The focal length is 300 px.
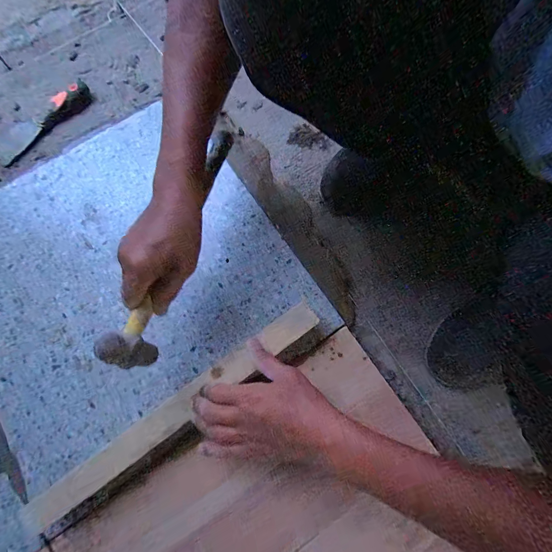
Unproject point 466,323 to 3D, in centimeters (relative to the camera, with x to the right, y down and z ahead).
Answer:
(29.7, 7.4, 46.4)

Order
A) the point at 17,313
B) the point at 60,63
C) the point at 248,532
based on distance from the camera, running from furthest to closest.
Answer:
the point at 60,63, the point at 17,313, the point at 248,532

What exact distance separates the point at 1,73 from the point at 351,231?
0.730m

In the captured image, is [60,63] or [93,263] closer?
[93,263]

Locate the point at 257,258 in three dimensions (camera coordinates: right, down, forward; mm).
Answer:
(-30, -28, 474)

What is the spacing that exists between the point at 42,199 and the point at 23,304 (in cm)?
17.1

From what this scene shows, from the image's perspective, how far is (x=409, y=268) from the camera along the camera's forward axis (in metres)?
0.495

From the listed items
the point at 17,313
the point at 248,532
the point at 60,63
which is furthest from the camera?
the point at 60,63

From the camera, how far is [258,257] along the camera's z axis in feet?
1.558

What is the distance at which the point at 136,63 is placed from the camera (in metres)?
0.584

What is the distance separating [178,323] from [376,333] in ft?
1.053

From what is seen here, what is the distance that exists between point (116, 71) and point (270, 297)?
539 millimetres

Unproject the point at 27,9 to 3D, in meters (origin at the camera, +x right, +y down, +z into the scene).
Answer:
(-0.552, -0.594, 0.662)

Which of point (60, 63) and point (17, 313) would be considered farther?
point (60, 63)

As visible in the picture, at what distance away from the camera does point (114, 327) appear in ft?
1.475

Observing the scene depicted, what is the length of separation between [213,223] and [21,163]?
392 mm

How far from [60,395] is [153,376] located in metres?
0.134

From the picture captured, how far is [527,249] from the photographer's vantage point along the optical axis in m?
0.429

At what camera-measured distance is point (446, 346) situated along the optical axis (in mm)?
468

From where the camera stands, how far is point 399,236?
1.628ft

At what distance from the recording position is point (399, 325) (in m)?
0.495

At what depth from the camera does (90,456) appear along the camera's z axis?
1.346ft
